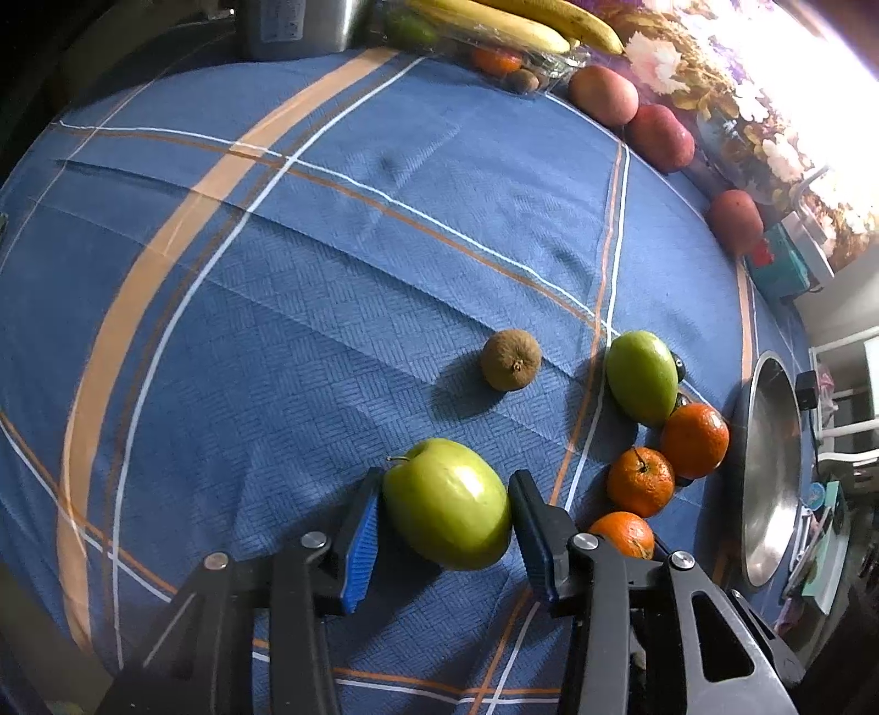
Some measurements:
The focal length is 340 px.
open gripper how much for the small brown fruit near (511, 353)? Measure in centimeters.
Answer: 2.5 centimetres
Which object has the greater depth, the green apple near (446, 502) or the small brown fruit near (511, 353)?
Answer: the small brown fruit
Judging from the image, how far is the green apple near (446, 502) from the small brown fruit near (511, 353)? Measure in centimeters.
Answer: 6.4 centimetres
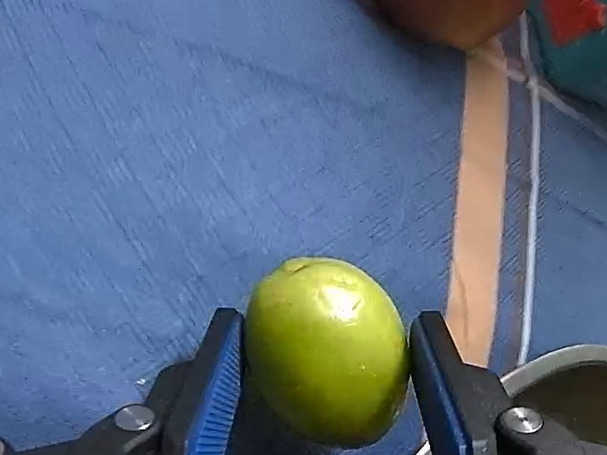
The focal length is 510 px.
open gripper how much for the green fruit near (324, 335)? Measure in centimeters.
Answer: 3.8 centimetres
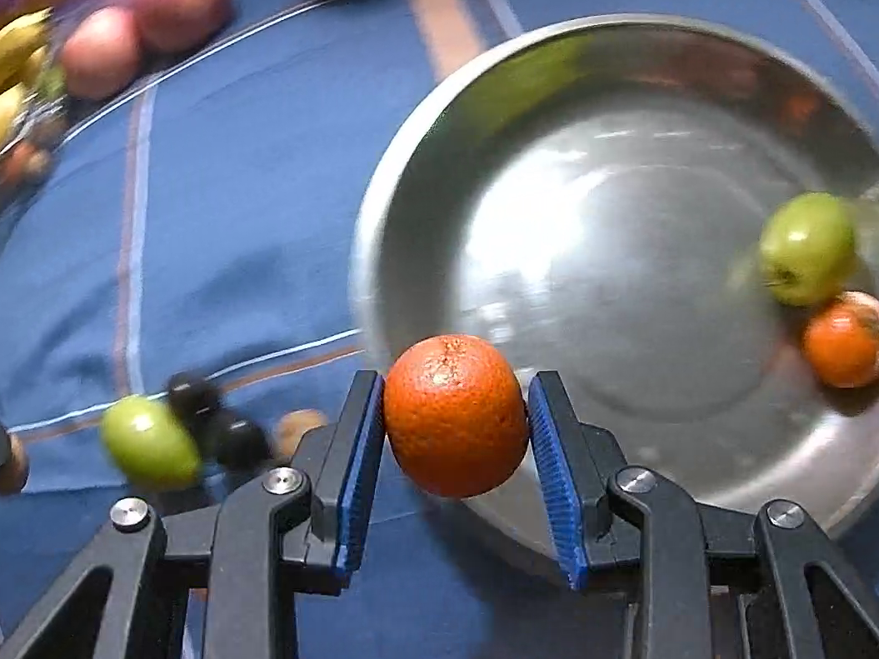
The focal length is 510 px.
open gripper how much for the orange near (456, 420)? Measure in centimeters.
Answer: 3.1 centimetres
